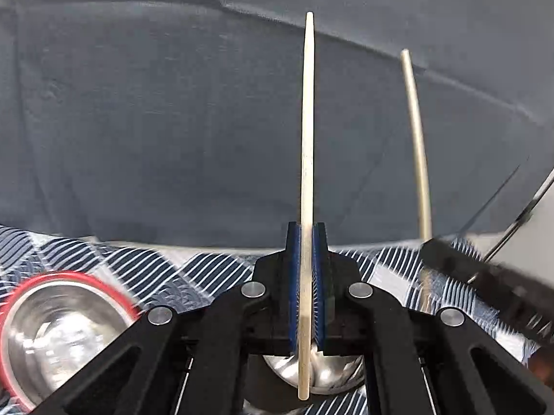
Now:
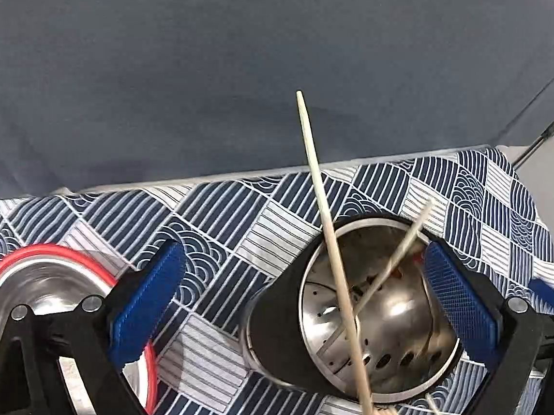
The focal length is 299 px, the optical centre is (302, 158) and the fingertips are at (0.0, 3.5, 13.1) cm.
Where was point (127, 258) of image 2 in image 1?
[139, 297]
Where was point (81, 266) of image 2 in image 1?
[106, 293]
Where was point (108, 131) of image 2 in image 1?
[136, 196]
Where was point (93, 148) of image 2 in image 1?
[124, 211]
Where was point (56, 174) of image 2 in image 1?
[89, 224]
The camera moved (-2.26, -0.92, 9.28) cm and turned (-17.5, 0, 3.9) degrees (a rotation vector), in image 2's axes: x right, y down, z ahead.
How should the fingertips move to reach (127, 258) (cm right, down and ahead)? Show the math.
In image 1: (139, 297)
Lens distortion: too large to triangulate
Estimated depth ≈ 24.1 cm
Right of the camera ≈ -16.9 cm
Down from the camera ≈ 9.6 cm
From the fingertips = (right, down, depth) − fingertips = (-16.9, 9.6, 24.1) − (0.0, 3.5, 13.1) = (-16.9, 6.1, 11.0) cm
Between the fingers? no
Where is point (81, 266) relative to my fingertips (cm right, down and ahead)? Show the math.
In image 1: (106, 293)
Lens distortion: too large to triangulate
Estimated depth ≈ 17.3 cm
Right of the camera ≈ -17.2 cm
Down from the camera ≈ 8.3 cm
From the fingertips = (right, down, depth) − fingertips = (-17.2, 8.3, 17.3) − (0.0, 3.5, 13.1) = (-17.2, 4.8, 4.2) cm
Between the fingers? no
